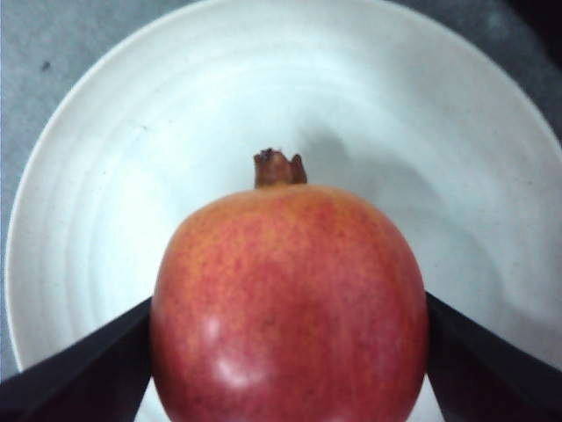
### Tell me the distance from the viewpoint to the spot at (129, 333).
(A) 9.2 cm
(B) 1.9 cm
(C) 5.4 cm
(D) 3.2 cm
A

### Which is further off, the spot at (40, 299) or the spot at (467, 338)?
(A) the spot at (467, 338)
(B) the spot at (40, 299)
B

### distance the spot at (40, 299) and the spot at (129, 333)
(A) 7.7 cm
(B) 5.4 cm
(C) 10.9 cm
A

